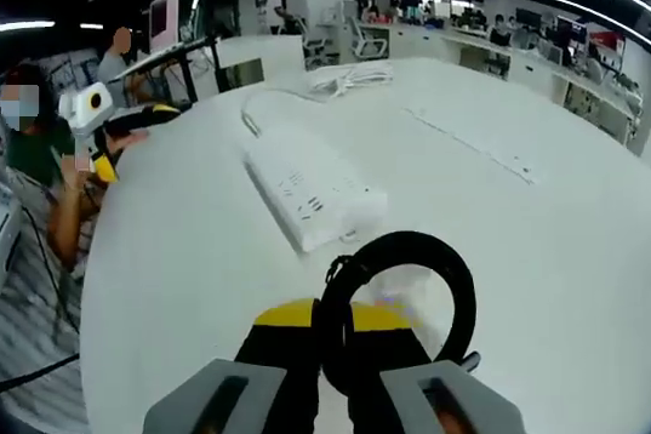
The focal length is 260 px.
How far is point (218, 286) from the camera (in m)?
0.21
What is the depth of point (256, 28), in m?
4.64
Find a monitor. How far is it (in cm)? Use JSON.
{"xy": [164, 9], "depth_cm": 62.8}
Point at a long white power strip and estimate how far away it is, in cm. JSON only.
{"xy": [324, 203], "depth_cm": 23.0}
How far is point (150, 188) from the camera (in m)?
0.33
